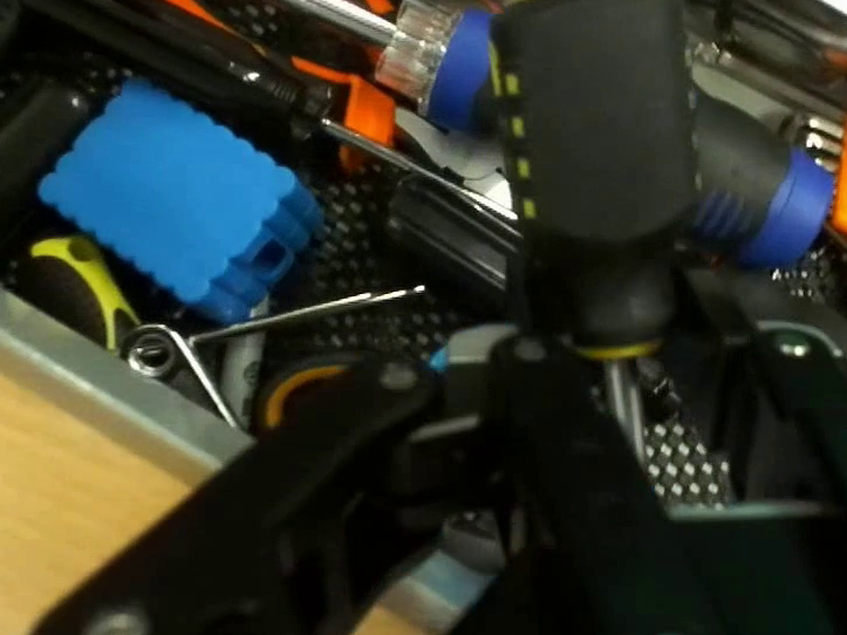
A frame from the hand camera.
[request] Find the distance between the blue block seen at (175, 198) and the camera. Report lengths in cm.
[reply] Estimated at 28.9 centimetres.
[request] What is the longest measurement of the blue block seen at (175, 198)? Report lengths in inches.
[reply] It measures roughly 3.3 inches.
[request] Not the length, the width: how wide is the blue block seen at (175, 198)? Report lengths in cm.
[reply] I'd say 5.6 centimetres.
